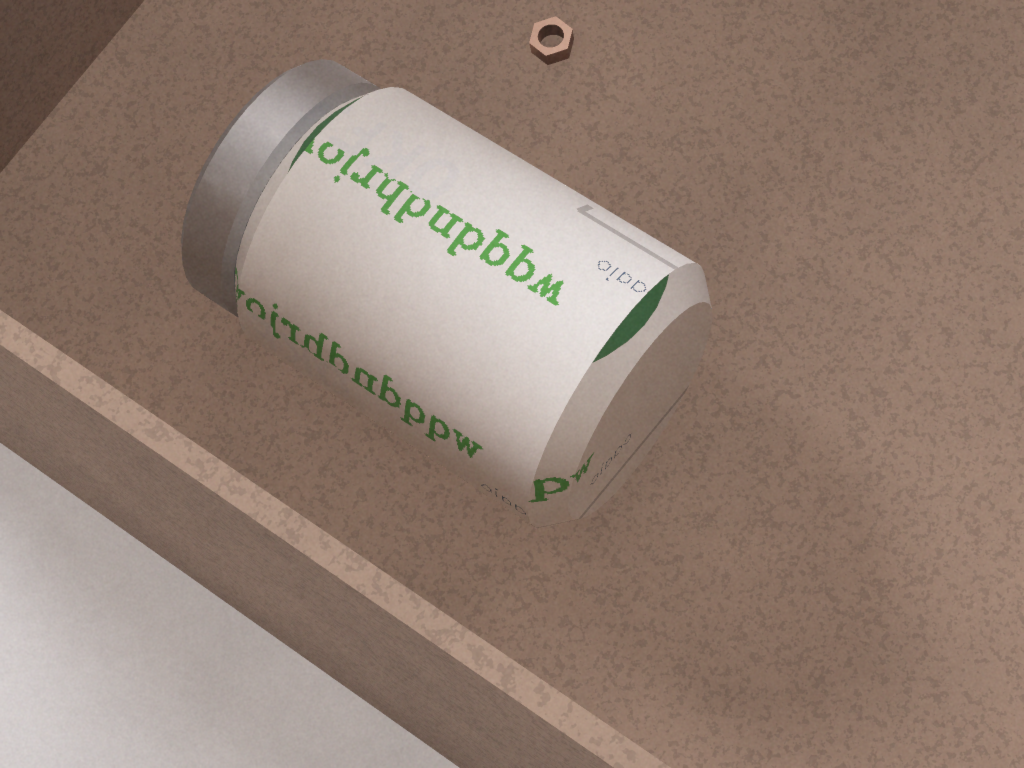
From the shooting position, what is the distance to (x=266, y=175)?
0.450 metres

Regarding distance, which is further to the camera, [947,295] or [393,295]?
[947,295]

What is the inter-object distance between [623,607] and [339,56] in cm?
15.8

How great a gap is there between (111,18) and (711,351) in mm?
174

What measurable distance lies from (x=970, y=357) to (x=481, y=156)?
4.83 inches

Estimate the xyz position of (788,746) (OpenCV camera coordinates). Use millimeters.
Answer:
(59, 78, 456)

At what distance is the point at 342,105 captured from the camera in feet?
1.500

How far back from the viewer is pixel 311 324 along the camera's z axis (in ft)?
1.465

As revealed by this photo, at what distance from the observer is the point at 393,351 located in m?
0.438

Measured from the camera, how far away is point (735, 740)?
458mm

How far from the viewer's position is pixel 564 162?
511 millimetres

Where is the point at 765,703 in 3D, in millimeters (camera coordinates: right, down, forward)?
(55, 69, 460)

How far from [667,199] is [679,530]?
0.082 metres

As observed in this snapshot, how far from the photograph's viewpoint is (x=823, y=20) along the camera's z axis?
51.7 cm

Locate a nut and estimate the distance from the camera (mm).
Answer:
[548,30], 522 mm

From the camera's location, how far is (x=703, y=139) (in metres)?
0.509

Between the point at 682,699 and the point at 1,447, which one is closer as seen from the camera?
the point at 682,699

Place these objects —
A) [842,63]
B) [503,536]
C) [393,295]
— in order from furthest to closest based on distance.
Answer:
[842,63], [503,536], [393,295]
